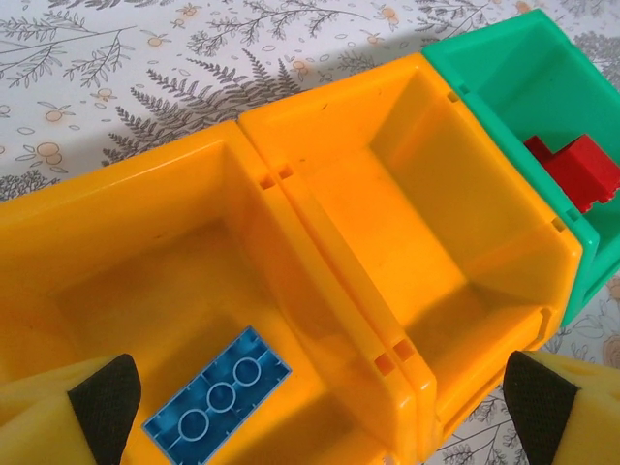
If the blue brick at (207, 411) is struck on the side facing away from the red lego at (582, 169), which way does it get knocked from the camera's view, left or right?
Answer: right
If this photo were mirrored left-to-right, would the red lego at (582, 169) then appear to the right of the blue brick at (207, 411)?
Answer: no
